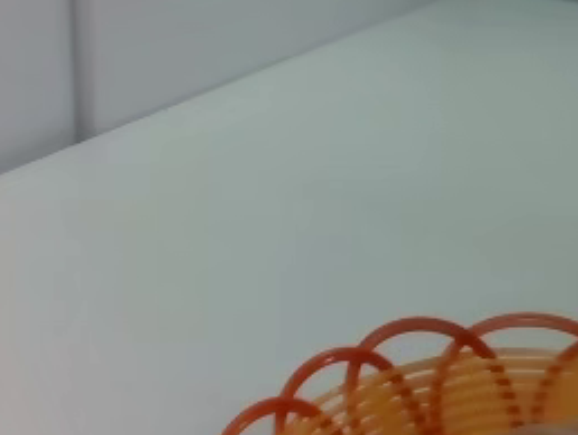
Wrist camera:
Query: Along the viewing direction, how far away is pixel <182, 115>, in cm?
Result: approximately 66.7 cm
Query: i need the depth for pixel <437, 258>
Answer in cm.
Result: approximately 52.5 cm
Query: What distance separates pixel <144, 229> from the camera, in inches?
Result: approximately 21.4 in
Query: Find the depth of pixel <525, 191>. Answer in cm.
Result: approximately 58.9 cm
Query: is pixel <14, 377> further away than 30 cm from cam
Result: yep
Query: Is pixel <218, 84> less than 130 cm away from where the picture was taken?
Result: yep
